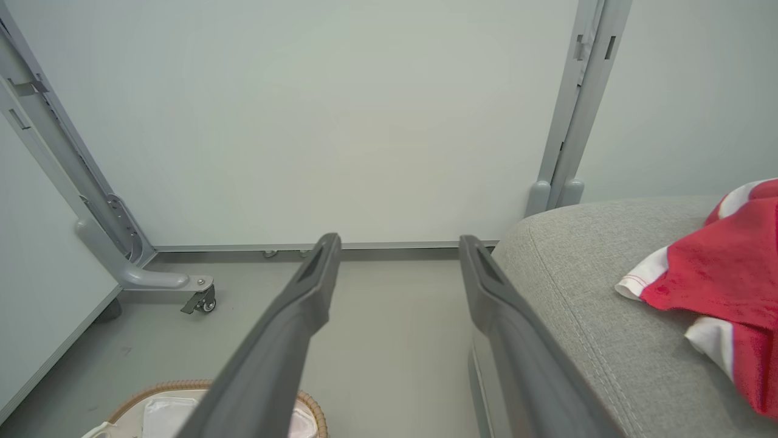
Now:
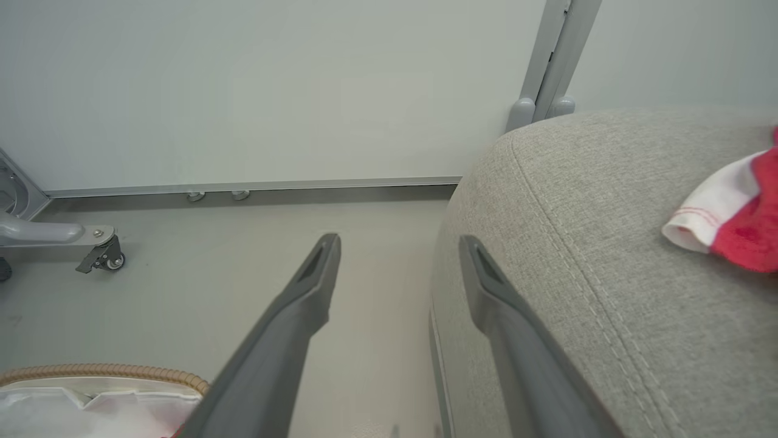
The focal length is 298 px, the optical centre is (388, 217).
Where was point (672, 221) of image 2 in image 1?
[620, 283]
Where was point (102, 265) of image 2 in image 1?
[200, 308]
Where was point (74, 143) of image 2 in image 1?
[190, 211]
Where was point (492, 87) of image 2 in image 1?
[514, 173]
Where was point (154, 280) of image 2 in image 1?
[239, 322]
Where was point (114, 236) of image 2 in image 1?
[212, 284]
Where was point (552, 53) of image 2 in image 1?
[562, 143]
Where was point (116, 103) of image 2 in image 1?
[230, 184]
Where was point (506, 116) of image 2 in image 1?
[526, 195]
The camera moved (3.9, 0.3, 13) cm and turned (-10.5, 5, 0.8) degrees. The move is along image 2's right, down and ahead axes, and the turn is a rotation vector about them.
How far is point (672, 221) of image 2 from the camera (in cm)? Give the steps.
Match in image 1: (620, 283)
Lens distortion: too large to triangulate
Estimated depth ≈ 13.4 cm
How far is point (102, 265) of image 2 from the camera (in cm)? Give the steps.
Match in image 1: (200, 308)
Lens distortion: too large to triangulate
Estimated depth ≈ 51.5 cm
